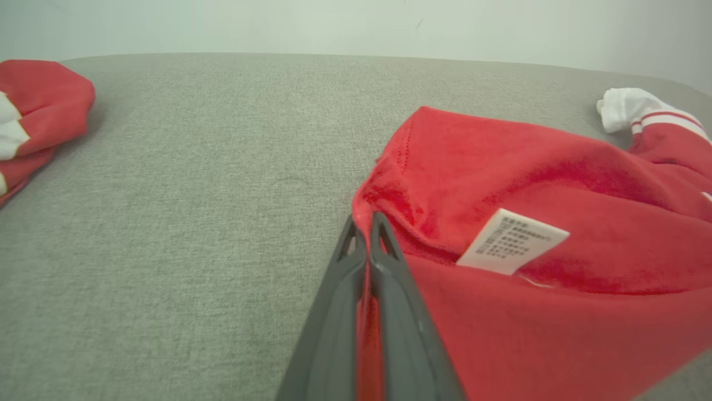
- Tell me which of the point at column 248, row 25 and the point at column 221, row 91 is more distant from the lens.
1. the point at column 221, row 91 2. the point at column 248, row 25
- 2.
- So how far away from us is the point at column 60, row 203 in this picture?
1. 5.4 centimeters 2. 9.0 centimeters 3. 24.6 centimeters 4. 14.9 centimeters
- 4.
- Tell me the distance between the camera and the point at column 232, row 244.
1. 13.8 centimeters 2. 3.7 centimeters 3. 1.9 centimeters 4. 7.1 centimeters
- 1.
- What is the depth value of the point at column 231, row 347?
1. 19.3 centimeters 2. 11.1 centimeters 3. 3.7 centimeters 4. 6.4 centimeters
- 2.
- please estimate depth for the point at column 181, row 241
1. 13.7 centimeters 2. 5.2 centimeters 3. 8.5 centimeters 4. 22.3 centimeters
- 1.
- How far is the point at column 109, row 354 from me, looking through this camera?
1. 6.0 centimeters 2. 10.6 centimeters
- 2.
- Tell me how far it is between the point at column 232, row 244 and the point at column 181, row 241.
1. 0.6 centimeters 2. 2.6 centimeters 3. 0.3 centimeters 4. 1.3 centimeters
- 2.
